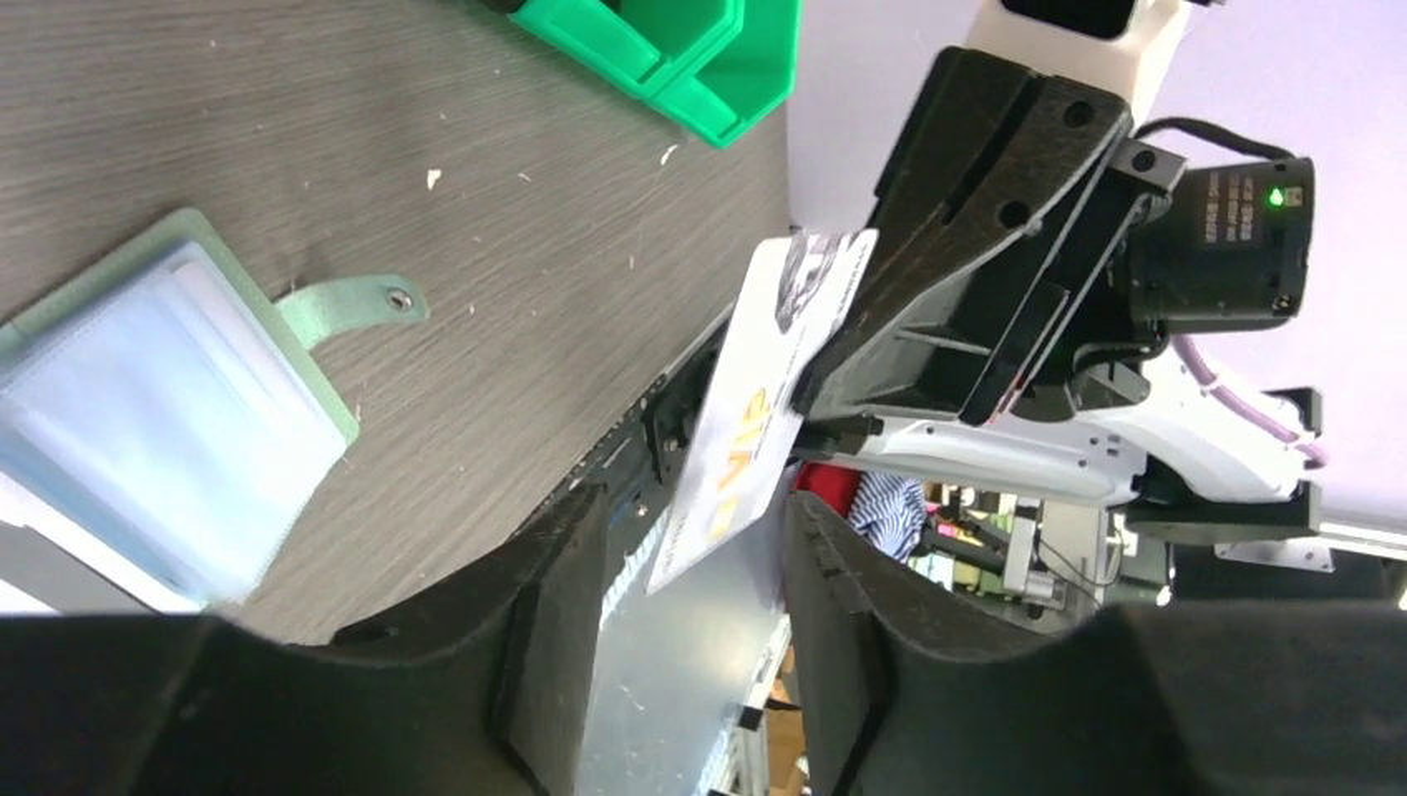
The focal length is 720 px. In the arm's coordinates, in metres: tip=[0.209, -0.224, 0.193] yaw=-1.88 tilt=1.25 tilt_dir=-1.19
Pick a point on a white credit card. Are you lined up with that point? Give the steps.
White credit card: at (808, 266)
Going straight down, the gripper lands at: (183, 413)
Offset right in the image ≈ 0.027 m
Offset up in the image ≈ 0.046 m
Image right, in the arm's axes = (cos(yaw), sin(yaw)) = (cos(-1.88), sin(-1.88)) = (-0.304, -0.953)
Image up, in the arm's axes = (-sin(yaw), cos(yaw)) = (0.953, -0.304)
Move = offset right × image right + offset up × image up = 0.027 × (-0.304, -0.953) + 0.046 × (0.953, -0.304) = (0.036, -0.040) m
Target = tip + move = (0.209, -0.224) + (0.036, -0.040) = (0.245, -0.264) m
Distance to move = √(0.036² + (-0.040)²) = 0.054 m
Lined up (within 0.02 m)? 0.054 ≥ 0.02, so no
